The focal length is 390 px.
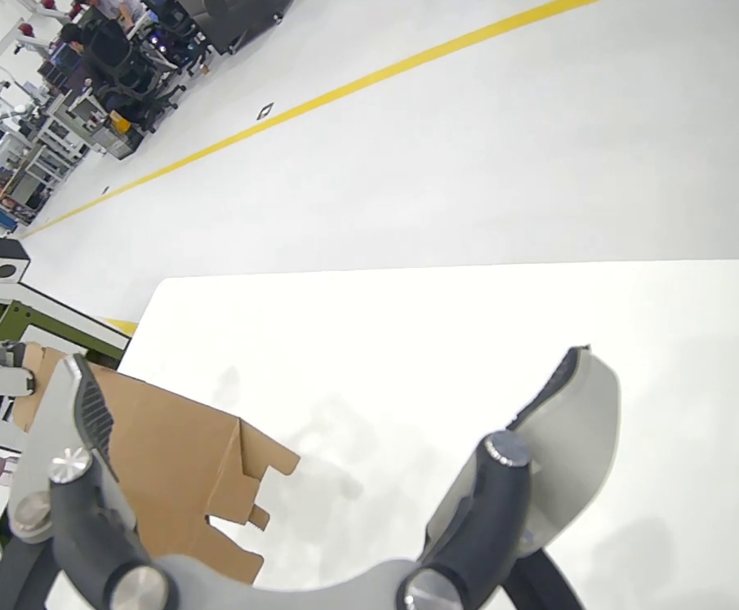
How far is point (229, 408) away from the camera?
49.4 centimetres

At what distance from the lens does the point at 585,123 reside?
1.245 metres

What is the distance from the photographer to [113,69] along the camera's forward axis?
316.6cm

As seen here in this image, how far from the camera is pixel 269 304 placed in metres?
0.554

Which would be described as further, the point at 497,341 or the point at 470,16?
the point at 470,16

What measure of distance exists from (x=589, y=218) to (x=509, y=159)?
0.359 meters

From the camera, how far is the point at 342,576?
1.064 feet

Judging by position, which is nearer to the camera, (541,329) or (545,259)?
(541,329)

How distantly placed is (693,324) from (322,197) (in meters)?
1.596

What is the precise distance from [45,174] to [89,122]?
2.174m

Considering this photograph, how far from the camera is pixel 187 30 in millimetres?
3559

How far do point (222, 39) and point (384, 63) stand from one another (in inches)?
83.05

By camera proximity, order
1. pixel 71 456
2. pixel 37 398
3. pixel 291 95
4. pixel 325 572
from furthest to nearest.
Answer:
pixel 291 95, pixel 325 572, pixel 37 398, pixel 71 456

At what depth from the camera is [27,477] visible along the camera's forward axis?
0.072 m

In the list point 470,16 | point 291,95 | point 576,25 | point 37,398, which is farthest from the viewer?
point 291,95

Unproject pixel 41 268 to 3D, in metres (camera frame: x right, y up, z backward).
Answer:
(-3.736, 0.453, -3.812)

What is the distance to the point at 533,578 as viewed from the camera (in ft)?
0.263

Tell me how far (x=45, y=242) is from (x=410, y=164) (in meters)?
4.855

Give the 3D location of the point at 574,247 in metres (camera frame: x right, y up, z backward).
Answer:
(0.513, 0.145, -1.061)

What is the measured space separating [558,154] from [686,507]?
1191 mm

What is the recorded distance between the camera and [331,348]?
458 mm

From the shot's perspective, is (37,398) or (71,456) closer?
(71,456)

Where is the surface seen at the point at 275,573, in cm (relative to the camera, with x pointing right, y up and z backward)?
(-9.1, -26.6, -35.2)
